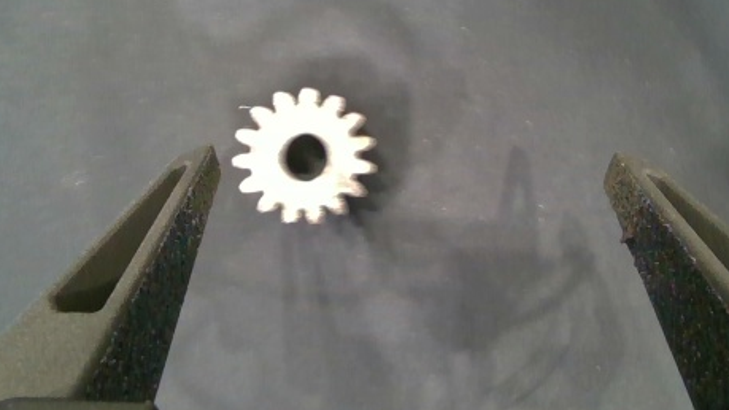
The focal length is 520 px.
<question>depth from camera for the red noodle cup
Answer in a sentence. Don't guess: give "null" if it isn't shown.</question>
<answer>null</answer>
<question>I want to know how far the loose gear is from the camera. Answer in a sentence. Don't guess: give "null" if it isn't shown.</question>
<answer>I'd say 17 centimeters.</answer>
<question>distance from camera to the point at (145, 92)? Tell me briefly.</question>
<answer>Roughly 17 centimeters.</answer>
